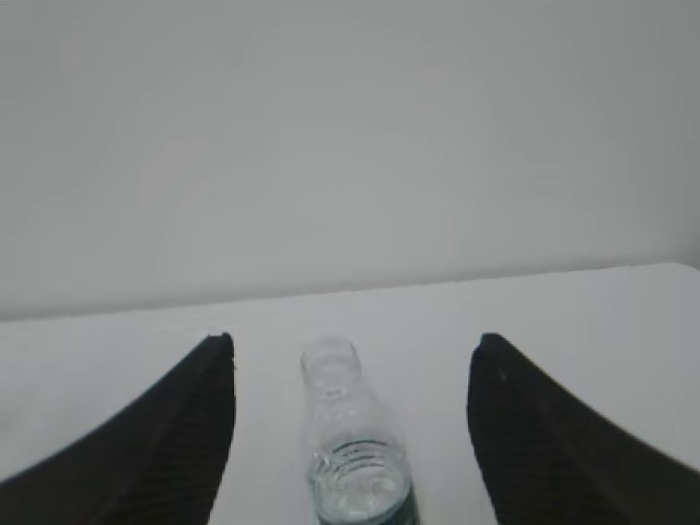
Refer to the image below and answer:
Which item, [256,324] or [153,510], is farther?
[256,324]

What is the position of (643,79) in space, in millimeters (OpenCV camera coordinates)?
(265, -149, 494)

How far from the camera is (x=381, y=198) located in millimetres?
567

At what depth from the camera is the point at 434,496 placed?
37.9cm

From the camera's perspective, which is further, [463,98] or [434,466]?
[463,98]

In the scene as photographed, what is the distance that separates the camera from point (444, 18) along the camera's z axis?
472 millimetres

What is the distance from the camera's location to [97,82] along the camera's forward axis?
51.3cm

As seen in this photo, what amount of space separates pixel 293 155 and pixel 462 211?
0.19 meters

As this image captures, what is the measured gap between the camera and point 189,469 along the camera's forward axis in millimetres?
92

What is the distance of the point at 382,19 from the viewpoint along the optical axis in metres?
0.47

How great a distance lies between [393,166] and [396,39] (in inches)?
4.84

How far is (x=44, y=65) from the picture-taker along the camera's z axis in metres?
0.51

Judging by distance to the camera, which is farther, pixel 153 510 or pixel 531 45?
pixel 531 45

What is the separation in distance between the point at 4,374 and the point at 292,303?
0.32 metres

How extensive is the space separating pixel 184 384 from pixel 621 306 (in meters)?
0.52

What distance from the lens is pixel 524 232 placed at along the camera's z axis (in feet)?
1.91

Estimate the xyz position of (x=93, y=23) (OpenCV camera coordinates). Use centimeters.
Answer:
(-23.2, -19.7, 48.6)

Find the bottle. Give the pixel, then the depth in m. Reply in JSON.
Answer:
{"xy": [352, 448], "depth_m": 0.285}
